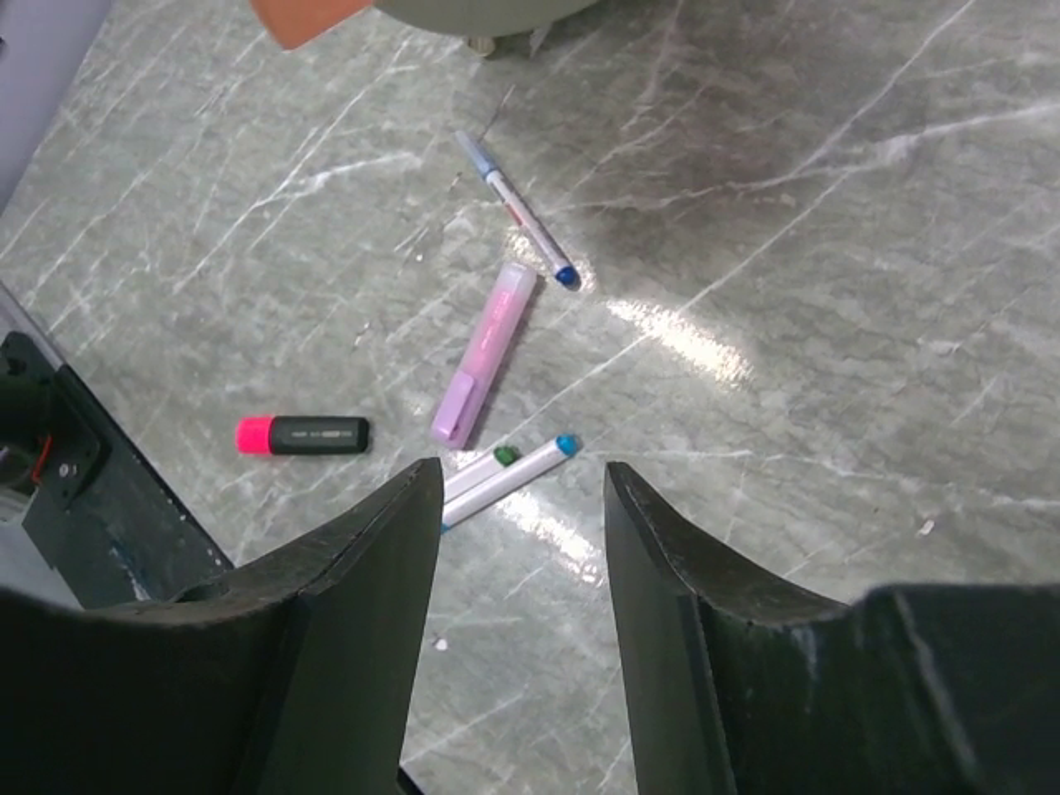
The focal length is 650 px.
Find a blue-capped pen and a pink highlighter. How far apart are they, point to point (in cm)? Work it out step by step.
Blue-capped pen: pixel (487, 169), depth: about 40.9 cm
Pink highlighter: pixel (469, 388), depth: about 38.3 cm
Gap across the image: about 13.8 cm
Depth gap = 40.9 - 38.3 = 2.6 cm
Straight-line distance = sqrt(gap across the image^2 + depth gap^2) = sqrt(13.8^2 + 2.6^2) = 14.0 cm
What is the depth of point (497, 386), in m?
0.394
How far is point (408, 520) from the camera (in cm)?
11.6
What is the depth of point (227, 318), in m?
0.504
